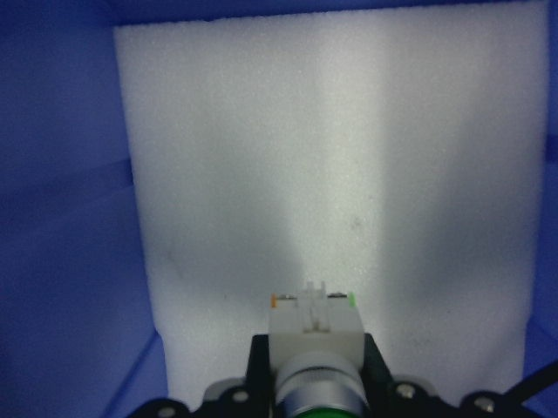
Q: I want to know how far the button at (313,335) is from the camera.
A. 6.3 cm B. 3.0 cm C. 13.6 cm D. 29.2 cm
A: C. 13.6 cm
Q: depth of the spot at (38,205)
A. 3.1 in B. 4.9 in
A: B. 4.9 in
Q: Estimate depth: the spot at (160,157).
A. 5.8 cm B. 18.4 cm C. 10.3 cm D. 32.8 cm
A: B. 18.4 cm
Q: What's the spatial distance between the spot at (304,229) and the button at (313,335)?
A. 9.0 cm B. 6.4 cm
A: B. 6.4 cm
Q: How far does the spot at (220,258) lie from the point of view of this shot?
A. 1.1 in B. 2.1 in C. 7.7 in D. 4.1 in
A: C. 7.7 in
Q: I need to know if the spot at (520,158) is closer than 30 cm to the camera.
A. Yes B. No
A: A. Yes
